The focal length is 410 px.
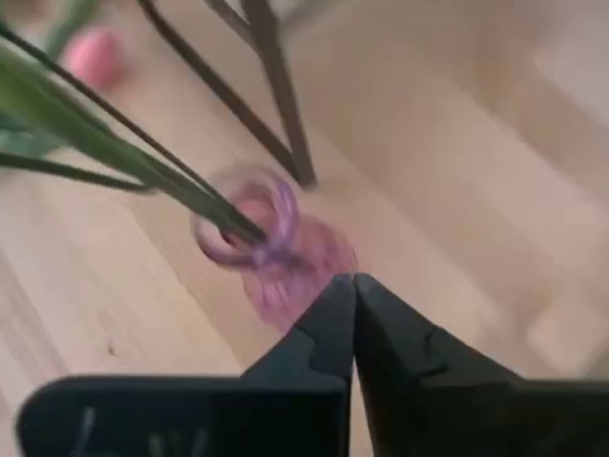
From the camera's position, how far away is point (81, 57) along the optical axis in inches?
12.06

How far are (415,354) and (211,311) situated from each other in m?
0.223

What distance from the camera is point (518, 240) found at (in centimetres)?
25.6

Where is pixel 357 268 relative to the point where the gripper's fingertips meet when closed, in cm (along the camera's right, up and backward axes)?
(2.2, -0.8, -15.5)

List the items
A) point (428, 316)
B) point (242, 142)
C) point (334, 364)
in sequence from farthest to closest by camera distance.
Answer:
1. point (242, 142)
2. point (428, 316)
3. point (334, 364)

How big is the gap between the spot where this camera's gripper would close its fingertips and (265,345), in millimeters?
165

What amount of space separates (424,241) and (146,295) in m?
0.189

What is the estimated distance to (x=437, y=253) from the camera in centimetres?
26.0

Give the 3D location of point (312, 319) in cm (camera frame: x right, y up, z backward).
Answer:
(0.2, -1.7, -7.6)

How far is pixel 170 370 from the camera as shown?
26.4 centimetres

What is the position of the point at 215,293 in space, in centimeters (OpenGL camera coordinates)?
(-5.9, -4.3, -27.2)

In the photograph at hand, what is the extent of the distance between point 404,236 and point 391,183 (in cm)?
3.8

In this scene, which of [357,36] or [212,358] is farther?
[357,36]

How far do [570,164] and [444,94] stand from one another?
0.309ft

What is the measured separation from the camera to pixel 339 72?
11.86 inches

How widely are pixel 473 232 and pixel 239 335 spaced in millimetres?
165

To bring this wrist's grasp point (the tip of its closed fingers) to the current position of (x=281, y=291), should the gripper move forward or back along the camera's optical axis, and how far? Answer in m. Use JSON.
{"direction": "forward", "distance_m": 0.157}

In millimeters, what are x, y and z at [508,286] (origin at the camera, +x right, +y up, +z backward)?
(126, -36, -250)

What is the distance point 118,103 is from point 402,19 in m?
0.229

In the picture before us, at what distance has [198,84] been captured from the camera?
31.5cm

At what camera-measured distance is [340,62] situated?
0.996 feet

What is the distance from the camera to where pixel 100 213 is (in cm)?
29.8

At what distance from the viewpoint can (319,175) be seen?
0.284 metres

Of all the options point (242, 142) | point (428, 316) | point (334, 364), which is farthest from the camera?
point (242, 142)

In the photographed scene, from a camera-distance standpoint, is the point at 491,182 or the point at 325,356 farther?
the point at 491,182

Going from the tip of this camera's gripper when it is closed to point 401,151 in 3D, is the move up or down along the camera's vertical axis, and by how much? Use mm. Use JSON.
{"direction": "up", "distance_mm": 71}
